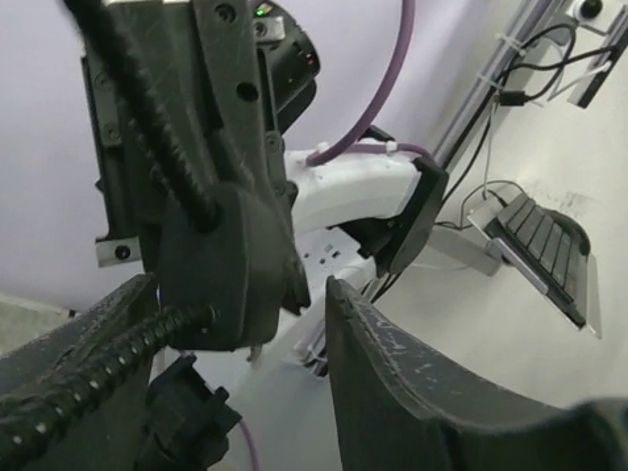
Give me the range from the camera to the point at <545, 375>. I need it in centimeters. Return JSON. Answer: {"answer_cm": 138.7}
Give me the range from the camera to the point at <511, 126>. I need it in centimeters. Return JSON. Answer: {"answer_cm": 102.4}
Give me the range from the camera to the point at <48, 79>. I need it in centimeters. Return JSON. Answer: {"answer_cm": 63.0}
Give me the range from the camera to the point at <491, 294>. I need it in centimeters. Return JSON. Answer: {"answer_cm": 120.7}
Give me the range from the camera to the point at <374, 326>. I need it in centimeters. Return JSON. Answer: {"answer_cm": 10.8}
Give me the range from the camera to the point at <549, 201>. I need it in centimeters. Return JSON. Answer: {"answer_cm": 113.5}
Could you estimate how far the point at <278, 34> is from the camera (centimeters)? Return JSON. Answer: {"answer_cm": 22.7}
